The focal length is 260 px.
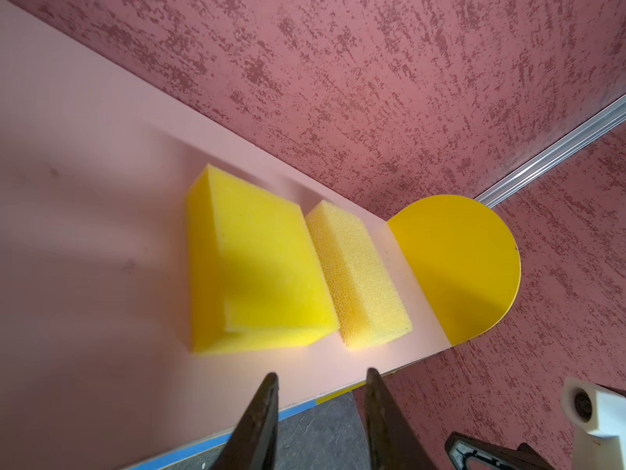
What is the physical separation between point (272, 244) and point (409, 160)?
16.10 inches

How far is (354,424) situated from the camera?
70.9 centimetres

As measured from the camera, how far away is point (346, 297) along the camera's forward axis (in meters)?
0.19

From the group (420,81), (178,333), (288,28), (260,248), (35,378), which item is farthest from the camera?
(420,81)

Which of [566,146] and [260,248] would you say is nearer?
[260,248]

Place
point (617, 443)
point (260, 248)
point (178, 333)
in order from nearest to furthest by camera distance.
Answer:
point (178, 333)
point (260, 248)
point (617, 443)

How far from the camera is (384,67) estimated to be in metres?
0.32

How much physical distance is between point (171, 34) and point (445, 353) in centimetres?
79.6

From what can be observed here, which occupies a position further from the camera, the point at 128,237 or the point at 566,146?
the point at 566,146

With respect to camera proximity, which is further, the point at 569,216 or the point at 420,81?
the point at 569,216

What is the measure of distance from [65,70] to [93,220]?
89 millimetres

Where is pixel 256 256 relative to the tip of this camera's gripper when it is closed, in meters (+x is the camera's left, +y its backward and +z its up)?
(0.030, -0.036, 0.041)

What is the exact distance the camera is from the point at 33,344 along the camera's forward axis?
0.08 m

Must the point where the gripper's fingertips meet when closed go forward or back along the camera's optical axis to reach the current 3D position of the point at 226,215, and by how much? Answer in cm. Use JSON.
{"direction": "forward", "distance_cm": 3.6}

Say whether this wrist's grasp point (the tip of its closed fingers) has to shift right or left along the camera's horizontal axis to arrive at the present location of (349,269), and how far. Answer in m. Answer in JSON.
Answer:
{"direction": "right", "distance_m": 0.025}

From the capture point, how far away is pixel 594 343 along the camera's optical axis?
0.51 m

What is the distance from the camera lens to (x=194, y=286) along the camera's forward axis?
123 millimetres

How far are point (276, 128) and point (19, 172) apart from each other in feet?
0.91

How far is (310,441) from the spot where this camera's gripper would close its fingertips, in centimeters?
62.2

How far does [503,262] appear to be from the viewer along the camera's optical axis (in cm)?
32.9

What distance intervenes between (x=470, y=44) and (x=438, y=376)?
2.252ft

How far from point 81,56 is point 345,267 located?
0.20 meters

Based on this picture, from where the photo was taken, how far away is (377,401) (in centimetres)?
7.7

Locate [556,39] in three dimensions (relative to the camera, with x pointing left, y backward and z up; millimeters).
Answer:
(-348, -362, 261)

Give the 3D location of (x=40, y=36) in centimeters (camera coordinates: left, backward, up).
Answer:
(14.1, -14.2, 9.7)

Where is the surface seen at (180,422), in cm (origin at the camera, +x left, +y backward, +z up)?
(4.7, -9.6, -6.2)

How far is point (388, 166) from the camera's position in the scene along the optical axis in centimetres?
47.3
